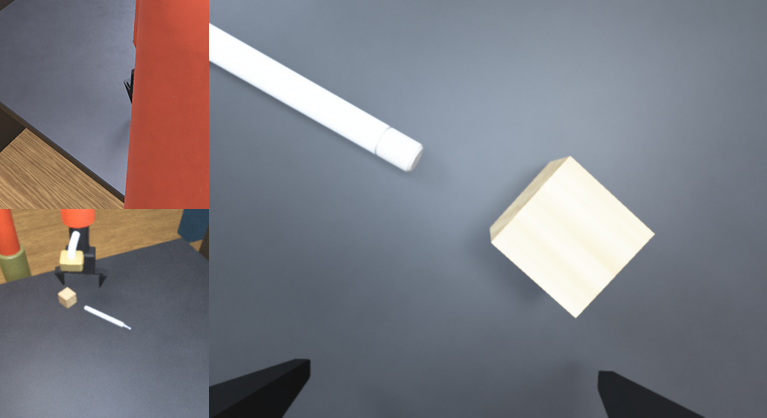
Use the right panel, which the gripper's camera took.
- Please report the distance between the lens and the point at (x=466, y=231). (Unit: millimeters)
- 138mm
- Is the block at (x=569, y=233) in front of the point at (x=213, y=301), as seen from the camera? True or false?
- true
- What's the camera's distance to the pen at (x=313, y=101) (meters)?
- 0.124m
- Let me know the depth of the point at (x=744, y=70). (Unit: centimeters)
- 13.5cm
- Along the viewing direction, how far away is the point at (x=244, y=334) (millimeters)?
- 140mm
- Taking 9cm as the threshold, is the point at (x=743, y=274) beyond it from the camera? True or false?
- true
